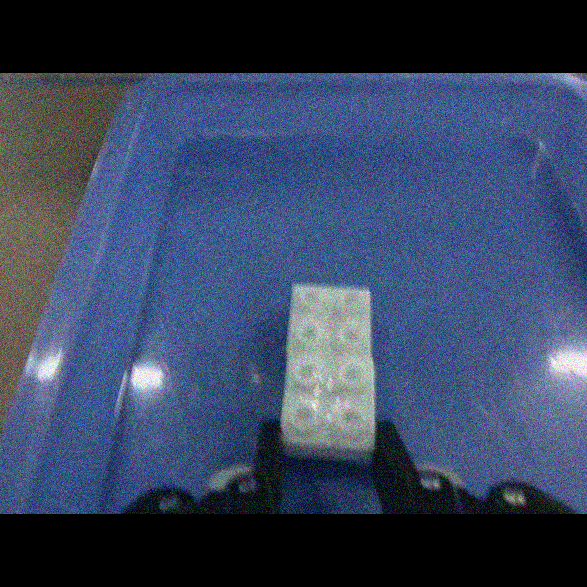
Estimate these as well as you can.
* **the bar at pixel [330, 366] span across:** 3.1 centimeters.
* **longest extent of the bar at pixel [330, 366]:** 6.5 centimeters.
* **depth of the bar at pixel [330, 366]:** 15.3 centimeters.
